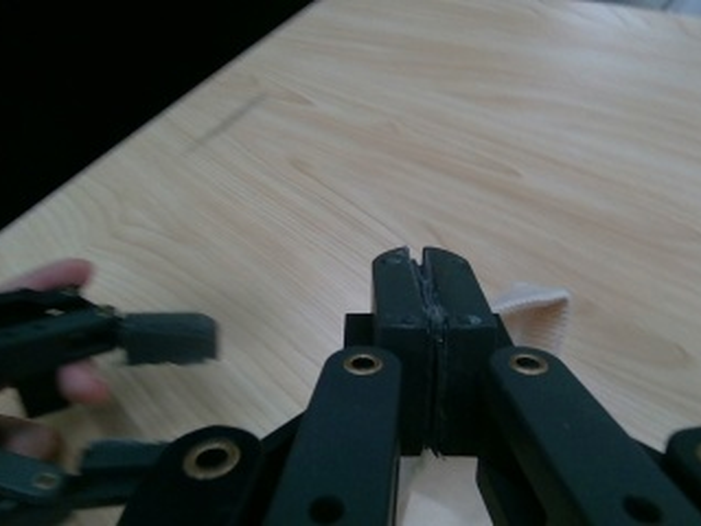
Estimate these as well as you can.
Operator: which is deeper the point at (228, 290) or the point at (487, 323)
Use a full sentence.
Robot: Looking at the point at (228, 290) and the point at (487, 323), the one further back is the point at (228, 290).
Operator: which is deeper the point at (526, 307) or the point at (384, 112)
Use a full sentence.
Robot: Looking at the point at (526, 307) and the point at (384, 112), the one further back is the point at (384, 112).
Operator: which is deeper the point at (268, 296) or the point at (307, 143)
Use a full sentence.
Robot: Looking at the point at (268, 296) and the point at (307, 143), the one further back is the point at (307, 143).
